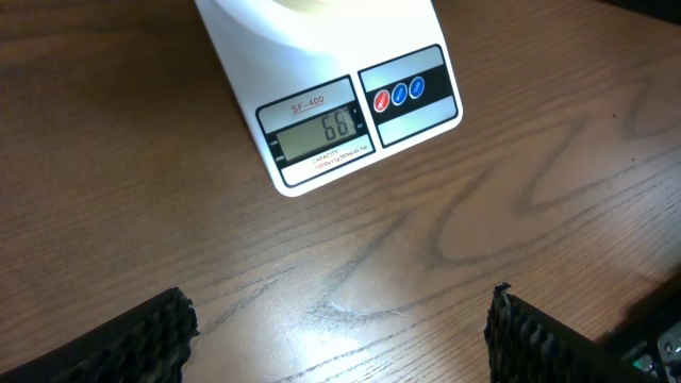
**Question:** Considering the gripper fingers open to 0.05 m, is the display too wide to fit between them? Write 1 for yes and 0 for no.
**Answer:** 0

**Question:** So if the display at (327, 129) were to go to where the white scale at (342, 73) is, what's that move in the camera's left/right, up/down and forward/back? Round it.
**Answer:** right: 0.01 m, up: 0.04 m, back: 0.00 m

